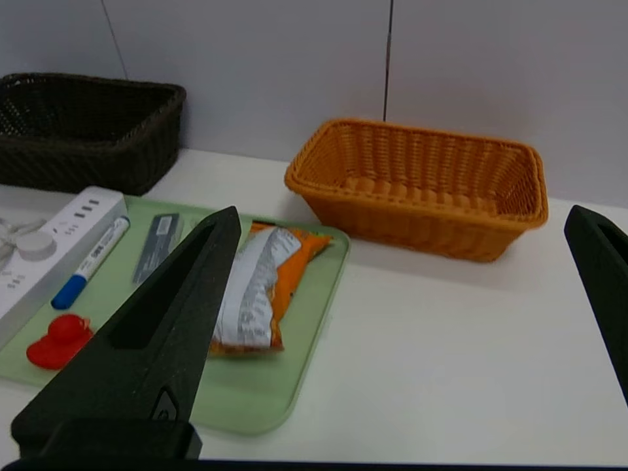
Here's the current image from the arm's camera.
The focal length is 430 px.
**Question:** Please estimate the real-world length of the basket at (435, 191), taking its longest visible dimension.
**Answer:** 28.7 centimetres

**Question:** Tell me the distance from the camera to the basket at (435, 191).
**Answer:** 61.2 centimetres

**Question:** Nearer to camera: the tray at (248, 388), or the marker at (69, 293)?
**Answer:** The tray

